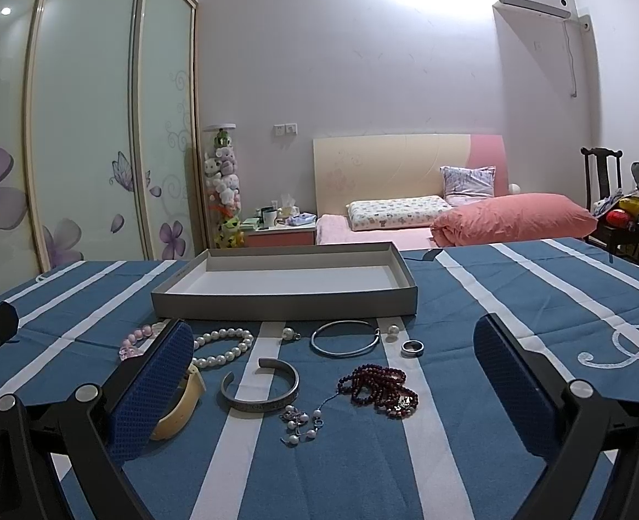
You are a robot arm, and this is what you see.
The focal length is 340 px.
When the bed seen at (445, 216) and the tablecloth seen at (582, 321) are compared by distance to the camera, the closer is the tablecloth.
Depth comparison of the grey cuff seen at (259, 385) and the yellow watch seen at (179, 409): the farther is the grey cuff.
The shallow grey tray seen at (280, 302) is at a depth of 37.9 cm.
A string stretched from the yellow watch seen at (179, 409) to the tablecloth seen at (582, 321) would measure 40.5 cm.
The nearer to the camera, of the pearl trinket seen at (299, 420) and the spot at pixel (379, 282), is the pearl trinket seen at (299, 420).
